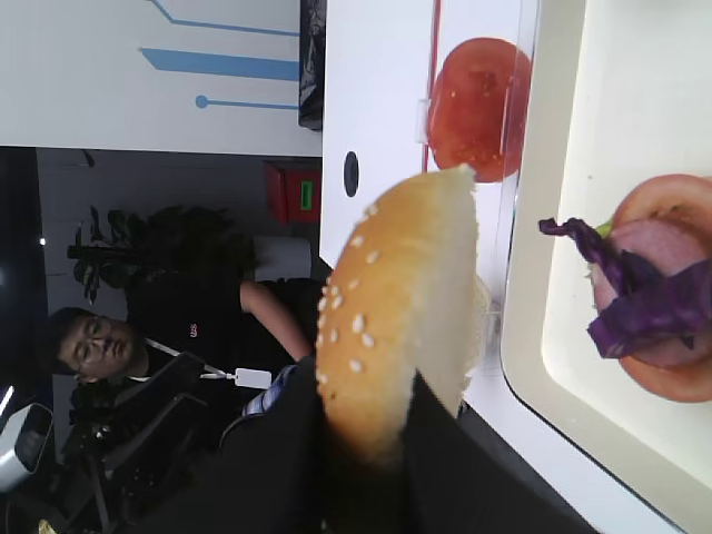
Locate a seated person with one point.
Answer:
(162, 358)

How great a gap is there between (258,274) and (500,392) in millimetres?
3191

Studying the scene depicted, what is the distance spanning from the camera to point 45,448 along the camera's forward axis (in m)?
0.420

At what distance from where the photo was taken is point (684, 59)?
0.243m

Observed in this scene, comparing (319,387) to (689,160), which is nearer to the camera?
(319,387)

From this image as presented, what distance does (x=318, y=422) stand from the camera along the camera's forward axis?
0.098 m

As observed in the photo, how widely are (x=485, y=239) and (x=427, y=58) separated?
0.608 ft

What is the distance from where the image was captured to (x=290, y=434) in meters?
0.086

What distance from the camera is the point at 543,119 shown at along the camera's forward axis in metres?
0.311

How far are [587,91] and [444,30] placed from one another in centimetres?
19.0

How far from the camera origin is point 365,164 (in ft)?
2.131

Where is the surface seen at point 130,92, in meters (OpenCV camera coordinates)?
(-0.595, -0.410, 1.425)

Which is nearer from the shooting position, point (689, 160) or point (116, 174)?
point (689, 160)

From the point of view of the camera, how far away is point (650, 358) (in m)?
0.220

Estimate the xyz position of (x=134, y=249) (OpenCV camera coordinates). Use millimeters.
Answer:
(-1401, -3, 3399)

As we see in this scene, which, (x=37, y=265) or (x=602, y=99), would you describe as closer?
(x=602, y=99)

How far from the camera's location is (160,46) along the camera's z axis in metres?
1.419

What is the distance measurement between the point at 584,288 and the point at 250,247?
129.22 inches
